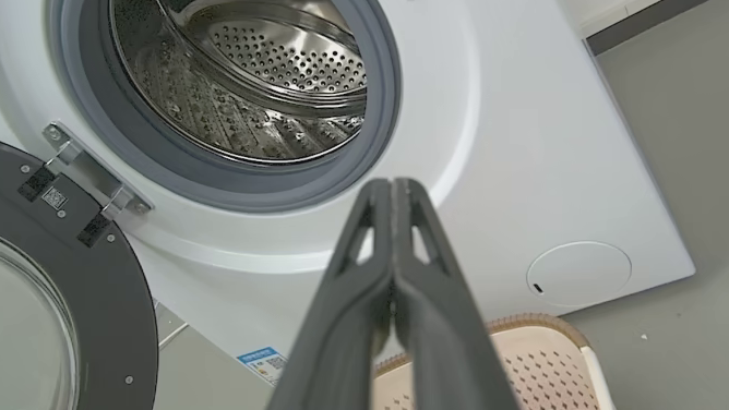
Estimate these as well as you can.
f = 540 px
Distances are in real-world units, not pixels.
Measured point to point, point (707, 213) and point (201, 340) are 101.1cm apart.
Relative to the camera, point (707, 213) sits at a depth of 66.3cm.
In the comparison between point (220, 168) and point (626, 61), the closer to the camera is point (220, 168).
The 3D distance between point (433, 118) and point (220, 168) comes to 28.3cm.
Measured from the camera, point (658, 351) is 59.4cm away.
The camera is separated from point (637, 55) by 95.5cm.
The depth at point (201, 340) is 123.2cm.
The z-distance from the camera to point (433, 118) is 51.8cm.
